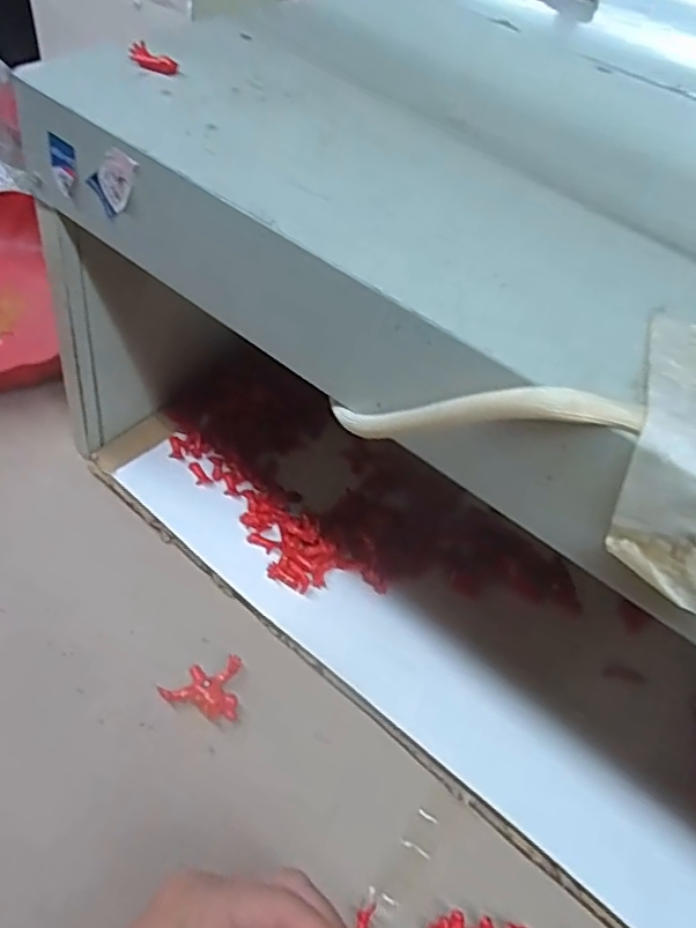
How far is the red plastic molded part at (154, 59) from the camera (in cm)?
32.3
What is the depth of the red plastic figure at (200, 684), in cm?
40.4
